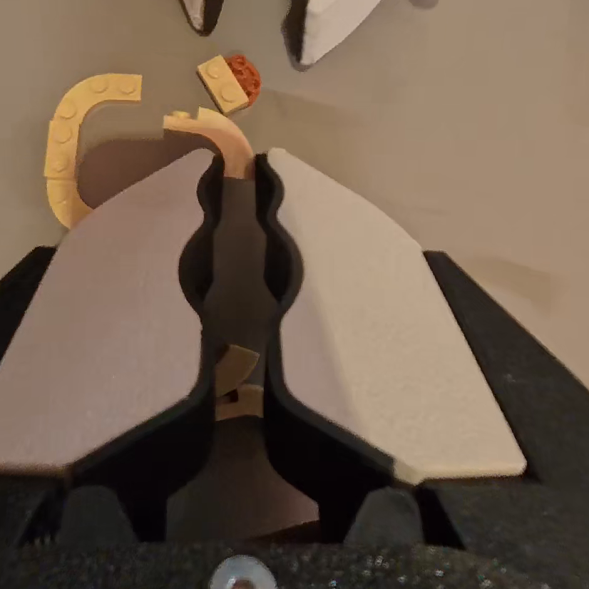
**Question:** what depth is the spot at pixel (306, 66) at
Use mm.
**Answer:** Approx. 164 mm

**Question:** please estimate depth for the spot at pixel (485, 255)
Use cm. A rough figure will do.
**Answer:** Approx. 17 cm

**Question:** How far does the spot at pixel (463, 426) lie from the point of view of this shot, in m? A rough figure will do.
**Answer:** Approx. 0.07 m

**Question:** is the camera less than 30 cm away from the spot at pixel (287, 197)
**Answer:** Yes

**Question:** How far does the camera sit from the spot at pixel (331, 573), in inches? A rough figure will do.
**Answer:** Approx. 2 in

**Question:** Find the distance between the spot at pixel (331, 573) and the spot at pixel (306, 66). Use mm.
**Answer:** Approx. 142 mm

